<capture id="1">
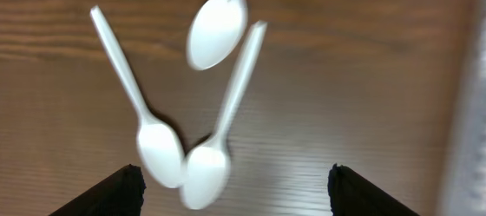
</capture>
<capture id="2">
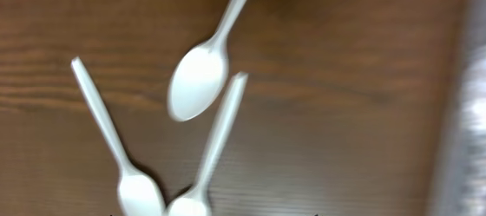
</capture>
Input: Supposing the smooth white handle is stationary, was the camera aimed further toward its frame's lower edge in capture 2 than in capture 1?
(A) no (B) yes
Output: A
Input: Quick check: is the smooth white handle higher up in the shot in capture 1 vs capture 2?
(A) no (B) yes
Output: B
